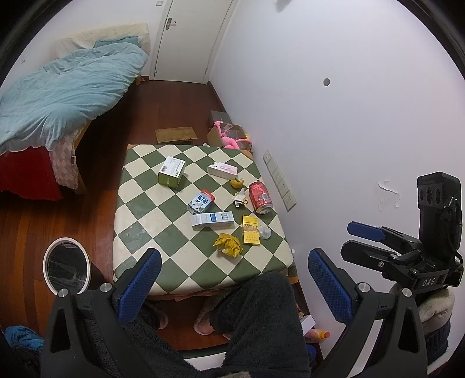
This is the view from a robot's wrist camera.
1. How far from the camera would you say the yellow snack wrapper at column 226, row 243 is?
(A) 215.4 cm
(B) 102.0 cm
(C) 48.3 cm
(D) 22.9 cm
(C)
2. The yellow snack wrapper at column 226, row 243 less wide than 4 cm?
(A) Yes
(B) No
(B)
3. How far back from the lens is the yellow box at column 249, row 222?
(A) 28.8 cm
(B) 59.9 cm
(B)
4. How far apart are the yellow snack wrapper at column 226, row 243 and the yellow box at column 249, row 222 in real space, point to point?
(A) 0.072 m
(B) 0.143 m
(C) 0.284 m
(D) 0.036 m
(B)
